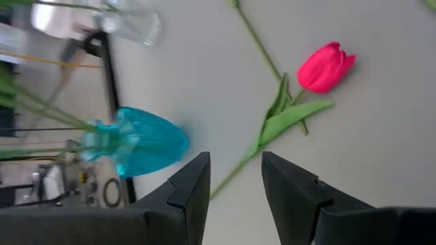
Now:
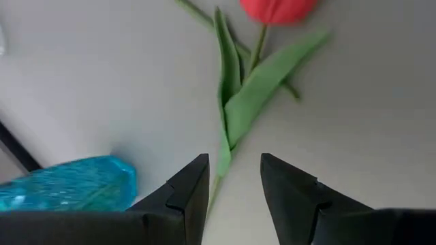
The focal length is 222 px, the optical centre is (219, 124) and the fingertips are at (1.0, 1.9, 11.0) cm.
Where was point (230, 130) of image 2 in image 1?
[264, 133]
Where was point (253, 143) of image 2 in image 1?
[273, 148]
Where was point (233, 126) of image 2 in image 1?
[266, 132]
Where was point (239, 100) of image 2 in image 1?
[275, 119]
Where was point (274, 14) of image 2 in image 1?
[310, 84]
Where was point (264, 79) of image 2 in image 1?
[293, 114]
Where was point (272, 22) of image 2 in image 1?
[308, 88]
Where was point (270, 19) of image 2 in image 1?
[307, 86]
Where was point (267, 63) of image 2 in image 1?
[297, 107]
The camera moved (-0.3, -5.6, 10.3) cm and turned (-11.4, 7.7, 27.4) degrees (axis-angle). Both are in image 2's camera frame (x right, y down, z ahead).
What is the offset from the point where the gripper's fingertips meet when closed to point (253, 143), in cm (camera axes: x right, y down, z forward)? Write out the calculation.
In image 1: (273, 148)
Lens distortion: small
With the camera's turn undone = (273, 148) rotated by (11.4, -7.7, -27.4) degrees = (238, 85)
Shift in y = 85 - 143 = -58 px
Pixels from centre = 85 - 124 = -39 px
Depth = (focal length × move down - pixels from centre × move ahead) / shift = (222 × (-5.6) - (-39) × 10.3) / (-58) = (-1243.2 - (-401.7)) / (-58) = -841.5 / (-58) = 14.5 cm
Right of the camera = (x - centre x) × depth / focal length = (253 - 219) × 14.5 / 222 = 2.2 cm
Down from the camera = (y - centre y) × depth / focal length = (143 - 124) × 14.5 / 222 = 1.2 cm
Offset = (right, down, depth) - fingertips = (2.2, 1.2, 14.5) - (1.0, 1.9, 11.0) = (1.2, -0.7, 3.5) cm
Would the fingertips close on that exact spot? no
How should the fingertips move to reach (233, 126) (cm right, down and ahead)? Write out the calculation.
In image 1: (266, 132)
Lens distortion: small
With the camera's turn undone = (266, 132) rotated by (11.4, -7.7, -27.4) degrees = (225, 74)
Shift in y = 74 - 126 = -52 px
Pixels from centre = 74 - 124 = -50 px
Depth = (focal length × move down - pixels from centre × move ahead) / shift = (222 × (-5.6) - (-50) × 10.3) / (-52) = (-1243.2 - (-515)) / (-52) = -728.2 / (-52) = 14.0 cm
Right of the camera = (x - centre x) × depth / focal length = (233 - 219) × 14.0 / 222 = 0.9 cm
Down from the camera = (y - centre y) × depth / focal length = (126 - 124) × 14.0 / 222 = 0.1 cm
Offset = (right, down, depth) - fingertips = (0.9, 0.1, 14.0) - (1.0, 1.9, 11.0) = (-0.1, -1.8, 3.0) cm
Would the fingertips close on that exact spot? no
